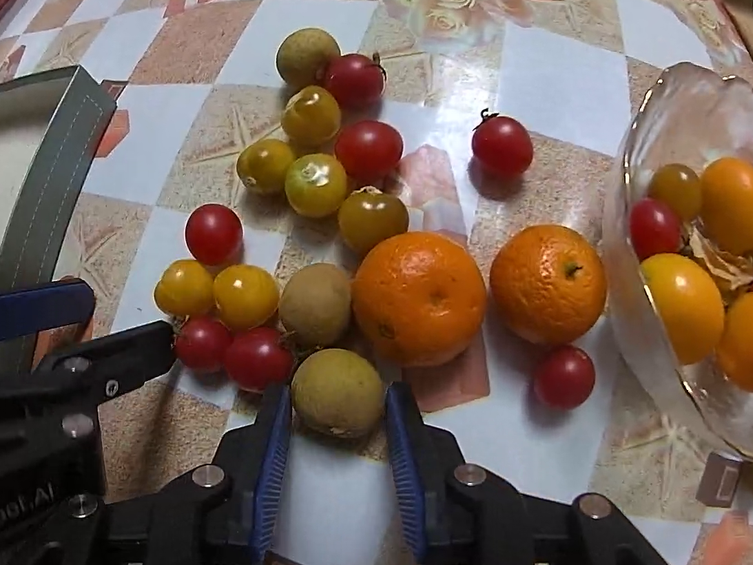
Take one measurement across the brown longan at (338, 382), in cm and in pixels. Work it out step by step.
Real span ~ 2.7 cm
Edge pixels: (329, 438), (345, 349)
Span in pixels = sqrt((345 - 329)**2 + (438 - 349)**2) = 90 px
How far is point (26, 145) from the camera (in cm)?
19.9
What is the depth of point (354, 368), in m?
0.119
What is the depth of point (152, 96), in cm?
19.0
